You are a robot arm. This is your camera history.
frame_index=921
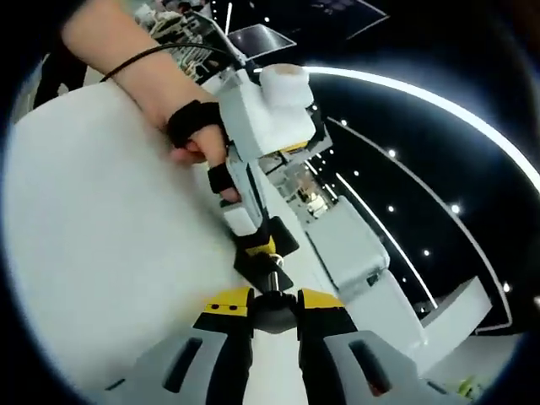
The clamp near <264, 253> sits 16 cm from the camera.
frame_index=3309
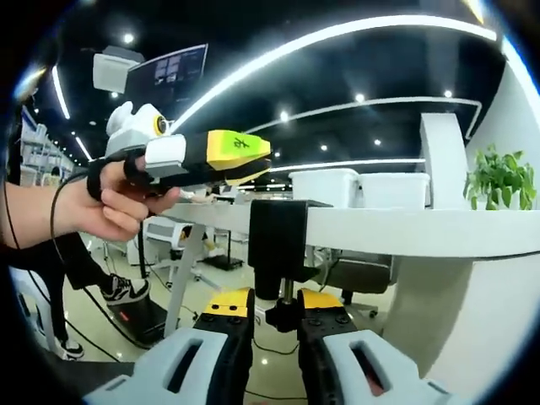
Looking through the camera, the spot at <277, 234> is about 12 cm away.
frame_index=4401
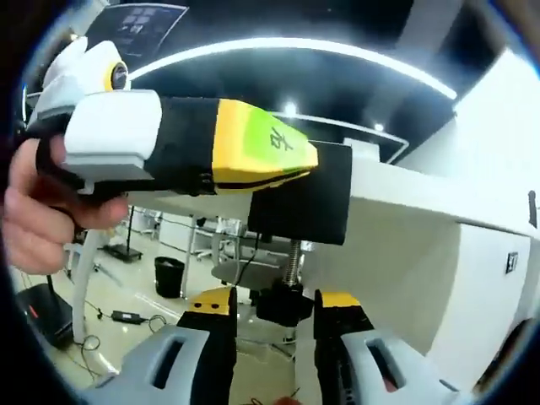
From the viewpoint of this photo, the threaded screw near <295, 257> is 11 cm away.
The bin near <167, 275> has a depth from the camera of 99 cm.
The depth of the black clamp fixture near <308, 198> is 9 cm.
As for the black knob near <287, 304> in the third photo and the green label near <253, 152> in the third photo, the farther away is the black knob.
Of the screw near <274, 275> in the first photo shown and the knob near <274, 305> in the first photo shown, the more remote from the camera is the screw.
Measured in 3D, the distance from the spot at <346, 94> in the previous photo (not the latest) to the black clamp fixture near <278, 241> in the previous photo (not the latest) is 340 cm.
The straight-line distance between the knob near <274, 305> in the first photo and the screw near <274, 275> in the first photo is 4 cm.
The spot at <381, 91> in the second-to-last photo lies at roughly 223 cm from the camera.
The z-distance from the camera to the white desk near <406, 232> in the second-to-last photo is 7 cm.
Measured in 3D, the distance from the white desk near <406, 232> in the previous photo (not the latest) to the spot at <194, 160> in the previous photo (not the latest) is 14 cm.
